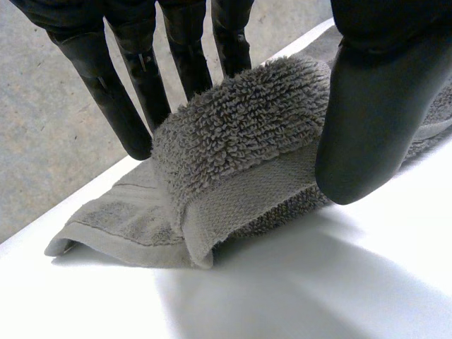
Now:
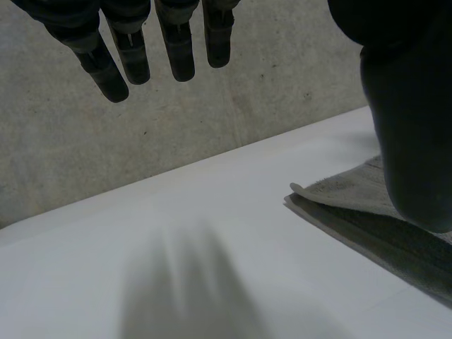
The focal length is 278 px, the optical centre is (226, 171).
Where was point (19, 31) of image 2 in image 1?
out of view
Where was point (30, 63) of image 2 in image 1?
out of view
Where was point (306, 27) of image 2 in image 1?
out of view
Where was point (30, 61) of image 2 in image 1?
out of view
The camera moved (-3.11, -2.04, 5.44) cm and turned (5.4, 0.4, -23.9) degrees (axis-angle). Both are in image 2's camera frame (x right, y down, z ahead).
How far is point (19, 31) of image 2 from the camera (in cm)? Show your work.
Same point in image 1: out of view, so can't triangulate
Estimated depth ≈ 51.6 cm
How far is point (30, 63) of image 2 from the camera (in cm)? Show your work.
Same point in image 1: out of view, so can't triangulate
Estimated depth ≈ 53.2 cm
